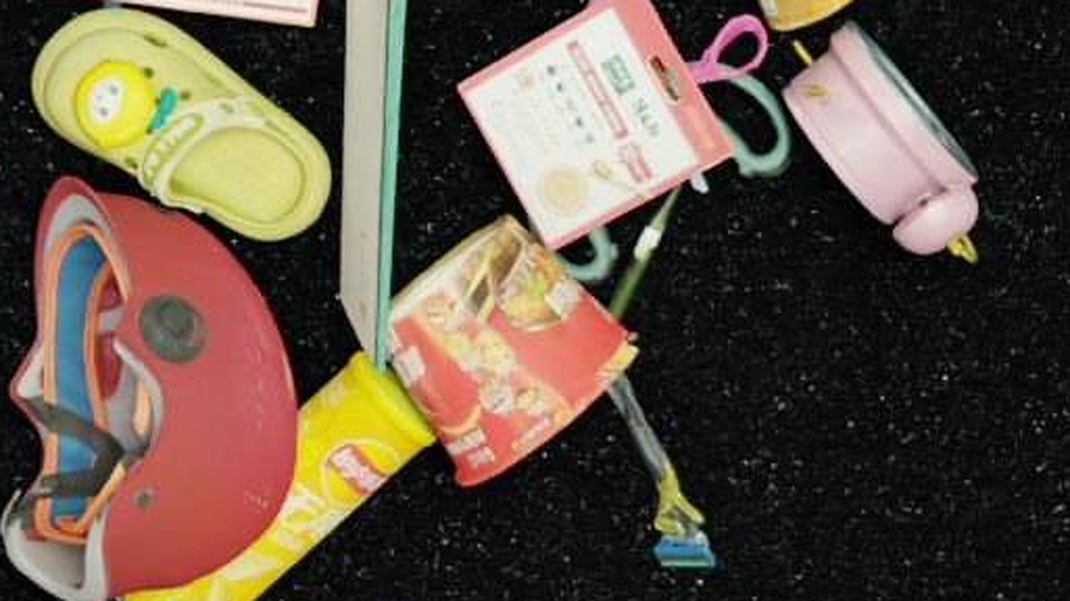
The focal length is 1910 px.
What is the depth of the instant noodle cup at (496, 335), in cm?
112.5
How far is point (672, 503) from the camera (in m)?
1.191
